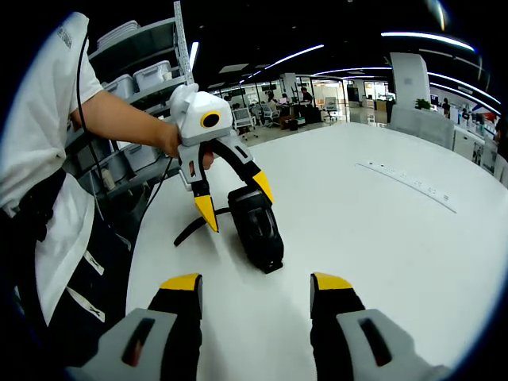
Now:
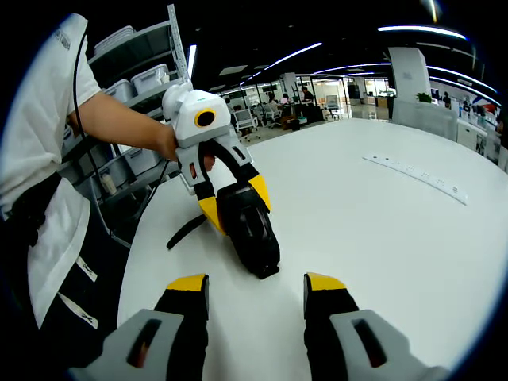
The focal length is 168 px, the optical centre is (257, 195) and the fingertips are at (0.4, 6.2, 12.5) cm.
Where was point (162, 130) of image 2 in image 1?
[165, 128]
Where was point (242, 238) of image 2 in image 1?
[251, 237]
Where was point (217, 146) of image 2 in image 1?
[219, 145]
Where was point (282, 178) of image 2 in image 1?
[283, 180]
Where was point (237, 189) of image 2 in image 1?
[248, 192]
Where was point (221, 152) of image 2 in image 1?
[224, 151]
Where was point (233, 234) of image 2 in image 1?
[242, 233]
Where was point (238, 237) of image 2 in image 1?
[246, 236]
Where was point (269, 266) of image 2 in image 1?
[274, 262]
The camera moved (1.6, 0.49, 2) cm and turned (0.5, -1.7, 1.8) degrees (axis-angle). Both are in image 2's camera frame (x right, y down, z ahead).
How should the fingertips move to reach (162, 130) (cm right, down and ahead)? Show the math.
In image 1: (165, 128)
Lens distortion: too large to triangulate
Depth by eye ≈ 23.2 cm
Right of the camera ≈ -15.9 cm
Down from the camera ≈ -10.8 cm
Offset = (right, down, depth) − fingertips = (-15.9, -10.8, 23.2) − (0.4, 6.2, 12.5) = (-16.3, -17.0, 10.7) cm
Between the fingers? no
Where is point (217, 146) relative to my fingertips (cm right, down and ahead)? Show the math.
In image 1: (219, 145)
Lens distortion: too large to triangulate
Depth by eye ≈ 22.4 cm
Right of the camera ≈ -5.7 cm
Down from the camera ≈ -6.9 cm
Offset = (right, down, depth) − fingertips = (-5.7, -6.9, 22.4) − (0.4, 6.2, 12.5) = (-6.1, -13.1, 9.9) cm
Between the fingers? no
